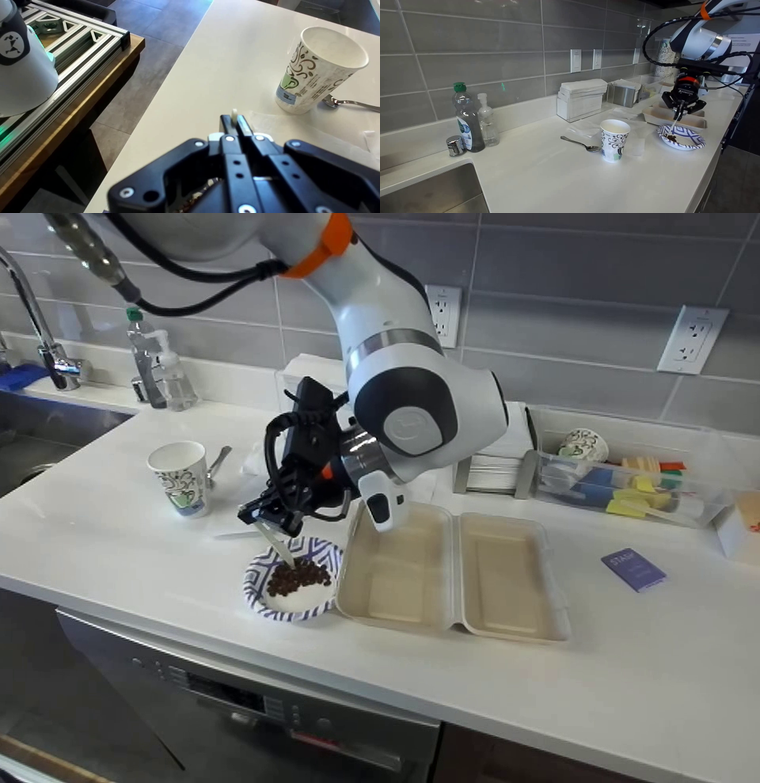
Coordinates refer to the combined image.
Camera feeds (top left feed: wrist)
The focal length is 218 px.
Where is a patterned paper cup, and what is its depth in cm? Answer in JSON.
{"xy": [319, 71], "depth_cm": 27.4}
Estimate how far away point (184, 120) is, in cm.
31.4
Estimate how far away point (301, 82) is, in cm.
30.1
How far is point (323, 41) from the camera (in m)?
0.32
